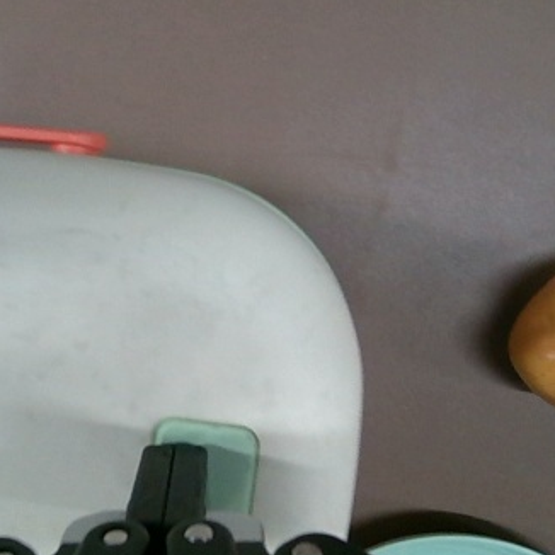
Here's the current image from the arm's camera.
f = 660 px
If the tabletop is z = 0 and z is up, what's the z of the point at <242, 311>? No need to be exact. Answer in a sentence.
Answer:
The point at <242, 311> is 0.18 meters above the tabletop.
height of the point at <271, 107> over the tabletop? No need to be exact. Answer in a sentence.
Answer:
Relative to the tabletop, the height of the point at <271, 107> is 0.00 meters.
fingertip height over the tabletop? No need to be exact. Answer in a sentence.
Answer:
The tool tip's height over the tabletop is 0.19 meters.
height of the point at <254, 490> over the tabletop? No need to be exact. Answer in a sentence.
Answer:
Measured up from the tabletop, the point at <254, 490> is at 0.19 meters.
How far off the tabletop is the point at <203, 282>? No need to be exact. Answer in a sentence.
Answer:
Relative to the tabletop, the height of the point at <203, 282> is 0.18 meters.
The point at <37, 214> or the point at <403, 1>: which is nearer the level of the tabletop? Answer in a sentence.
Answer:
The one that's lower is the point at <403, 1>.
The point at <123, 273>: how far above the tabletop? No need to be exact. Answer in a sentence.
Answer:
Measured up from the tabletop, the point at <123, 273> is at 0.18 meters.
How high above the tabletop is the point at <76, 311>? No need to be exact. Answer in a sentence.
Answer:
The point at <76, 311> is 0.19 meters above the tabletop.
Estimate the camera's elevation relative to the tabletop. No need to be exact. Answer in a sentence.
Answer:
The lens's height over the tabletop is 0.34 meters.
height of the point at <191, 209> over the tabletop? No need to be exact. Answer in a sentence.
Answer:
The point at <191, 209> is 0.17 meters above the tabletop.
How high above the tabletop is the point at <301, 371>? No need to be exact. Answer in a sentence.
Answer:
The point at <301, 371> is 0.18 meters above the tabletop.
